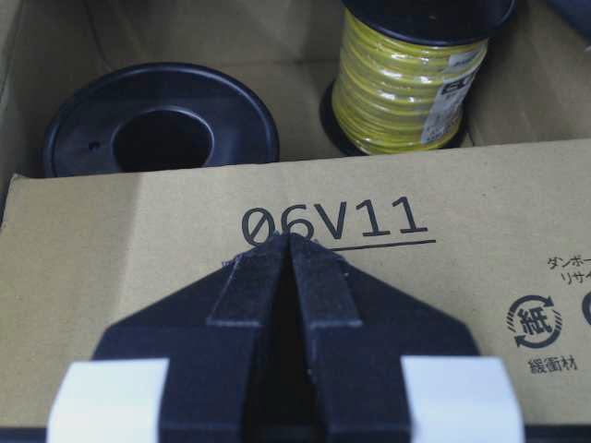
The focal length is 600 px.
Tell me the distance between the spot at pixel column 378, row 405 and the spot at pixel column 360, row 286. Answer in cm. Just the number.
3.9
From the camera, how far is the spot at pixel column 473, row 342 in cm? Just the number.
8.8
How far is the spot at pixel column 552, row 227 from where the picture was taken in cm? Just the number.
17.9
What's the depth of the spot at pixel column 367, row 225 in this frame in cm? Just the number.
17.3
How far would I have to move to get from the spot at pixel column 367, row 225 to the spot at pixel column 552, row 227 in a straight line in cm? Just the number.
5.6
The spot at pixel column 360, row 286 — depth in cm? Just the number.
11.6
